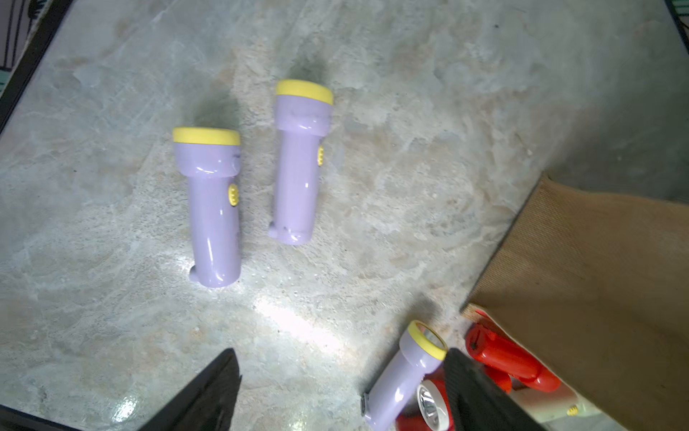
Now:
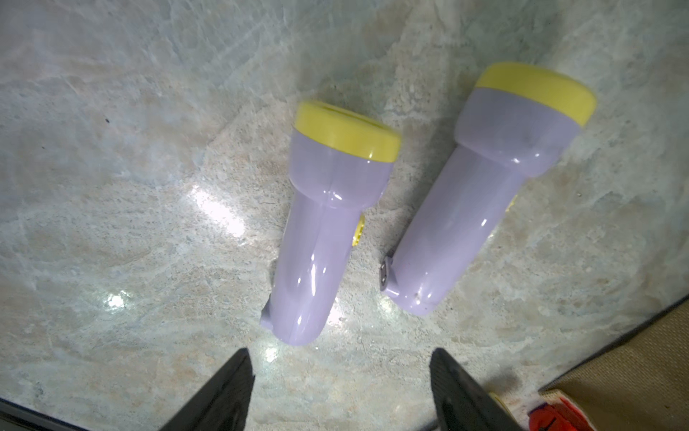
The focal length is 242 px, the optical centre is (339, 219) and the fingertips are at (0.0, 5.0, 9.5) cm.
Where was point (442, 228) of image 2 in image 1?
[284, 180]
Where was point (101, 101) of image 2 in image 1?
[70, 160]
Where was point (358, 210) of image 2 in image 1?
[225, 178]
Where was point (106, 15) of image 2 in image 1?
[68, 114]
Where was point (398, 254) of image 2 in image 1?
[274, 210]
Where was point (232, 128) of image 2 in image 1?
[150, 157]
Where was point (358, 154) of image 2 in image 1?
[211, 143]
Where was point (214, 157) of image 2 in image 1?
[143, 178]
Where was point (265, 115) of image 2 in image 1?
[168, 145]
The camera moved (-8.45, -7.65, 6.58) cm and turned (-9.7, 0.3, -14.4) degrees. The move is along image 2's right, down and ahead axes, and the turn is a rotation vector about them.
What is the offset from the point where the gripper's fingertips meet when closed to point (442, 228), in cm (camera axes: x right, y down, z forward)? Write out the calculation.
Same point in image 1: (284, 180)
Lens distortion: small
Corrected for the turn = (284, 180) rotated by (9.7, -0.3, 14.4) degrees = (297, 123)
Disparity in x = 297 - 442 = -145 px
Pixels from centre = 297 - 339 = -42 px
Depth = (focal length × move right - pixels from centre × move ahead) / disparity = (242 × (-8.45) - (-42) × 6.58) / (-145) = (-2044.9 - (-276.36)) / (-145) = -1768.54 / (-145) = 12.2 cm
Right of the camera = (x - centre x) × depth / focal length = (442 - 339) × 12.2 / 242 = 5.2 cm
Down from the camera = (y - centre y) × depth / focal length = (228 - 219) × 12.2 / 242 = 0.5 cm
From the fingertips = (right, down, depth) - fingertips = (5.2, 0.5, 12.2) - (0.0, 5.0, 9.5) = (5.2, -4.5, 2.7) cm
Between the fingers? no
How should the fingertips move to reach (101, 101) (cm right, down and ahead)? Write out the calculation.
Same point in image 1: (70, 160)
Lens distortion: small
Corrected for the turn = (70, 160) rotated by (9.7, -0.3, 14.4) degrees = (75, 41)
Disparity in y = 41 - 101 = -60 px
Pixels from centre = 41 - 219 = -178 px
Depth = (focal length × move down - pixels from centre × move ahead) / disparity = (242 × (-7.65) - (-178) × 6.58) / (-60) = (-1851.3 - (-1171.24)) / (-60) = -680.06 / (-60) = 11.3 cm
Right of the camera ≈ -11.2 cm
Down from the camera ≈ -5.2 cm
From the fingertips = (right, down, depth) - fingertips = (-11.2, -5.2, 11.3) - (0.0, 5.0, 9.5) = (-11.2, -10.2, 1.8) cm
Between the fingers? no
